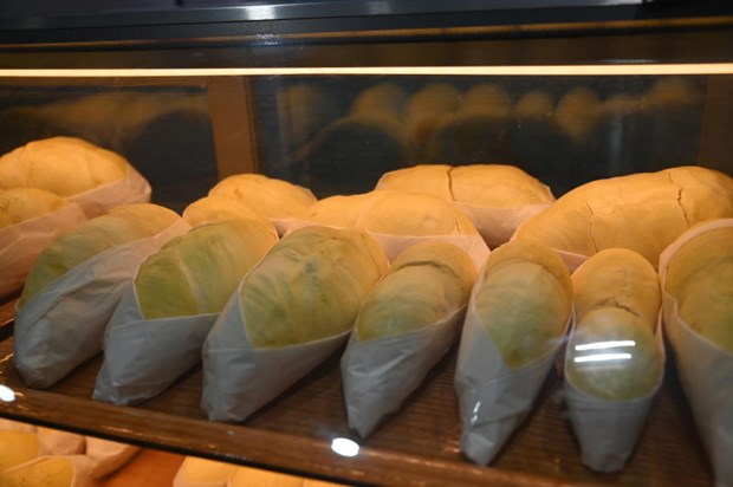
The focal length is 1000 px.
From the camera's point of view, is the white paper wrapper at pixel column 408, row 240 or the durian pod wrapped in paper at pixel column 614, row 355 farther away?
the white paper wrapper
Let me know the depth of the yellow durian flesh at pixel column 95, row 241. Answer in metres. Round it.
about 1.01 metres
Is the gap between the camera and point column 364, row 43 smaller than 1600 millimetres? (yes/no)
yes
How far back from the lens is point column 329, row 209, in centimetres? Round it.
about 109 centimetres
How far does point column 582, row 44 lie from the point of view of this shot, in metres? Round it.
about 0.85 metres
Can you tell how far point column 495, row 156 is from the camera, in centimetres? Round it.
about 116 centimetres
